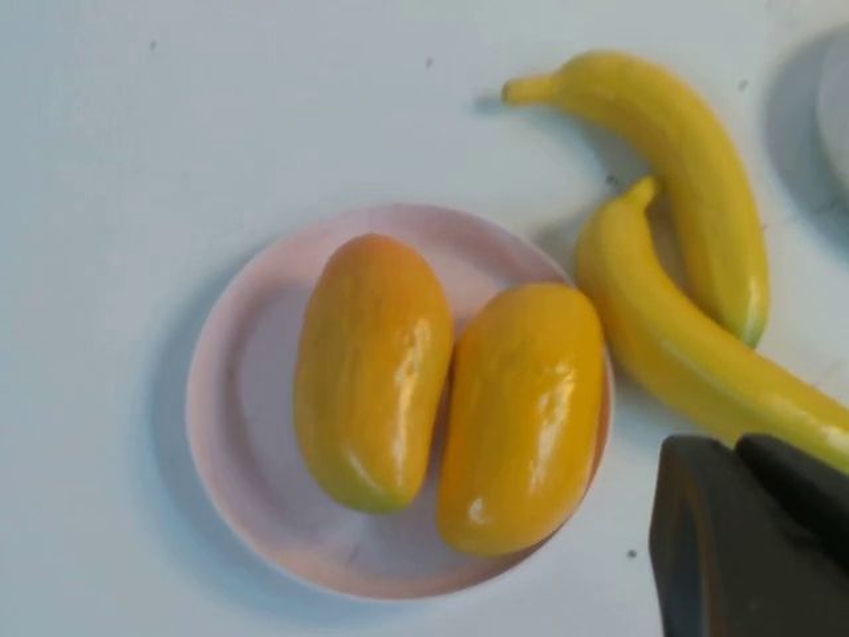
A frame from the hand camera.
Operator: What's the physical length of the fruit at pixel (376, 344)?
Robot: 113 mm
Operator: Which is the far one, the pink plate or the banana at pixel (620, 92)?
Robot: the banana
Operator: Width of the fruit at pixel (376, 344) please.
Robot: 59 mm
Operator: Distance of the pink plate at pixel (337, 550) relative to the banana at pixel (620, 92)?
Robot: 268 mm
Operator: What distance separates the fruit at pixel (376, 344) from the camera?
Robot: 314 mm
